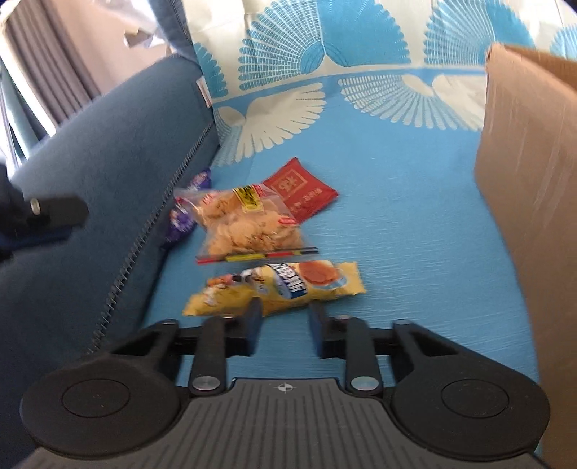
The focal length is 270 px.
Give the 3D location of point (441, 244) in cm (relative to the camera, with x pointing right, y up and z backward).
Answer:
(11.2, -0.2, -17.1)

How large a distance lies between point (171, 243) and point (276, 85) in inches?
11.21

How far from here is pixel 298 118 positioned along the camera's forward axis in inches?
13.99

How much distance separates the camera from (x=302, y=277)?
0.15m

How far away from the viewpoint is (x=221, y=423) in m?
0.04

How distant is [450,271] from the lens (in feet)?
0.51

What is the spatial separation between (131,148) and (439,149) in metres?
0.31

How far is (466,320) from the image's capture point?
13.2 centimetres

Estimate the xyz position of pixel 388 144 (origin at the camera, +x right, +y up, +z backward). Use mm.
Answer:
(110, 104, -262)

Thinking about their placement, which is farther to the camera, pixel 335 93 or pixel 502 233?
pixel 335 93

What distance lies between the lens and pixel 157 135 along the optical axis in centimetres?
25.9

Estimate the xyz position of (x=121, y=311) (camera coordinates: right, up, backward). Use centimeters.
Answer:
(-14.2, -6.1, -19.6)

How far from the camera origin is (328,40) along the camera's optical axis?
0.32 meters

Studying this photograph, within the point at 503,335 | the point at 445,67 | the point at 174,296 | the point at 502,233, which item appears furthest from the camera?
the point at 445,67

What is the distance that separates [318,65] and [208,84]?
178mm

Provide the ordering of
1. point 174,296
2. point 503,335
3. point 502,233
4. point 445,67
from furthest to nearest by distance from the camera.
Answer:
point 445,67
point 174,296
point 502,233
point 503,335

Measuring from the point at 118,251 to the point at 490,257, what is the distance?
0.965ft

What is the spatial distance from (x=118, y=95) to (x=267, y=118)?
22.3 centimetres

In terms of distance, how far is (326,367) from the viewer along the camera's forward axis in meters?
0.14

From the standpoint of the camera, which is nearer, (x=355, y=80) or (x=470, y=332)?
(x=470, y=332)

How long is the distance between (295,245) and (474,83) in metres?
0.40

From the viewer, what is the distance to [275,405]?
50mm

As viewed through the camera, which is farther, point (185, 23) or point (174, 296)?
point (185, 23)
